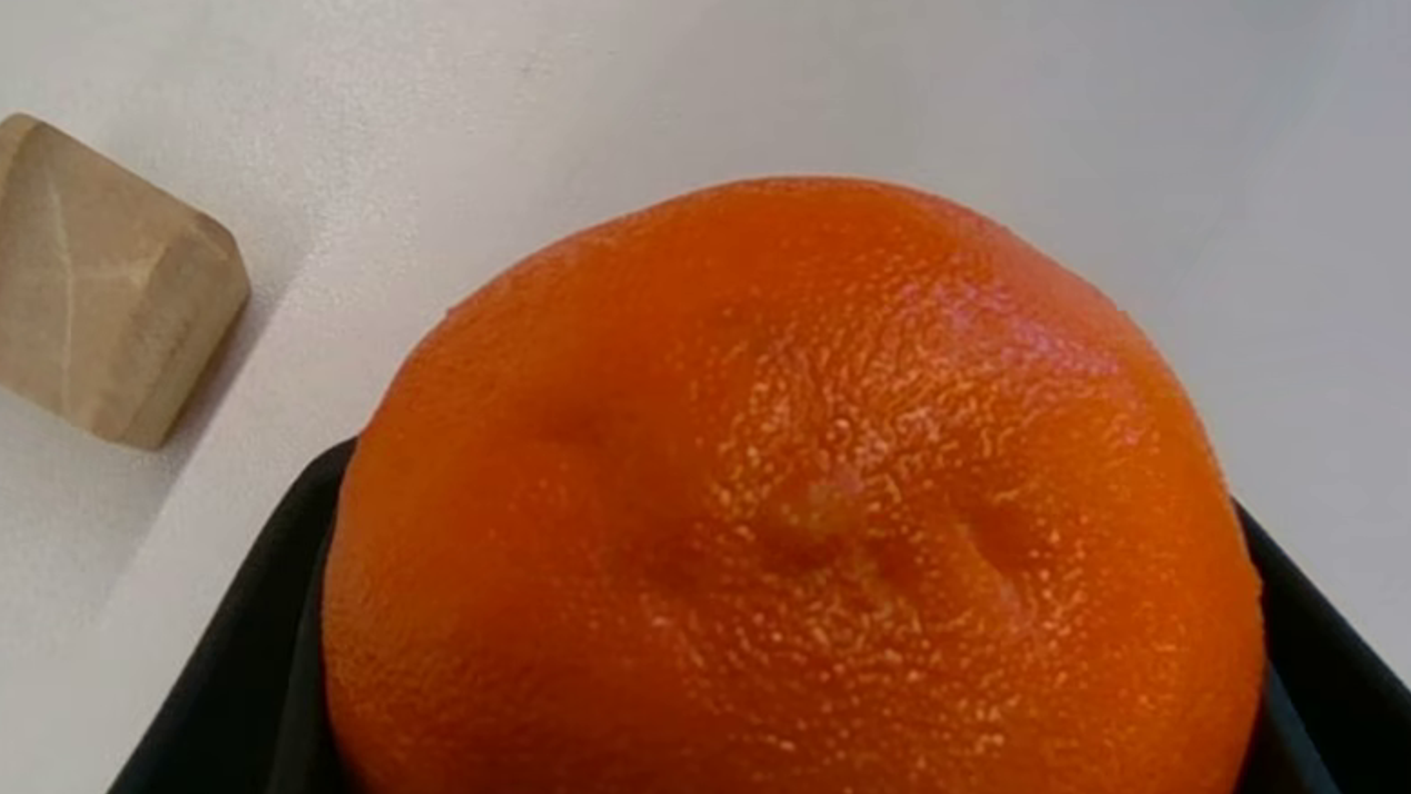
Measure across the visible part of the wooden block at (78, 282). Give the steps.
Actual size ≈ 2.5 cm
Edges: (14, 394), (139, 177)
Apparent size = √((139 − 14)² + (394 − 177)²) = 250 px
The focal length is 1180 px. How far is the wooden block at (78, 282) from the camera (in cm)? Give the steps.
Depth = focal length × actual size ÷ apparent size = 1180 × 2.5 ÷ 250 = 11.8 cm
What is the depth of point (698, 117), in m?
0.159
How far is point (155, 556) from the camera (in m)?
0.141
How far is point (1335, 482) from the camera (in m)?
0.187
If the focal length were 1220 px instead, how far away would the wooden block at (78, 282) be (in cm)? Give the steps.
Depth = focal length × actual size ÷ apparent size = 1220 × 2.5 ÷ 250 = 12.2 cm
